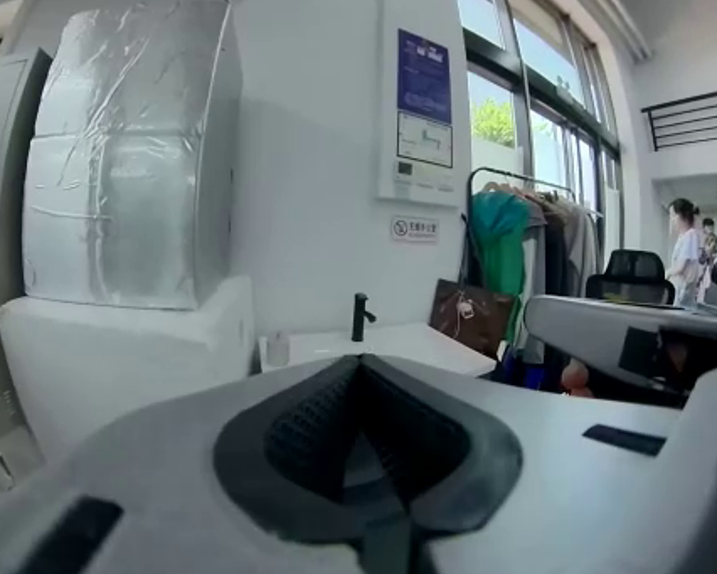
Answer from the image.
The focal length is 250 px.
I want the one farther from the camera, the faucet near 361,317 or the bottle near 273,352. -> The faucet
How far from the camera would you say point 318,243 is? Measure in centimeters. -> 94.8 cm
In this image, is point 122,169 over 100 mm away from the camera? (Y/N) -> Y
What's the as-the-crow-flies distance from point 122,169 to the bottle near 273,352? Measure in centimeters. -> 61.0 cm
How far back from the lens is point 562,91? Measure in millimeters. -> 1712 mm
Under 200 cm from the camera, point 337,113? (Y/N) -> Y
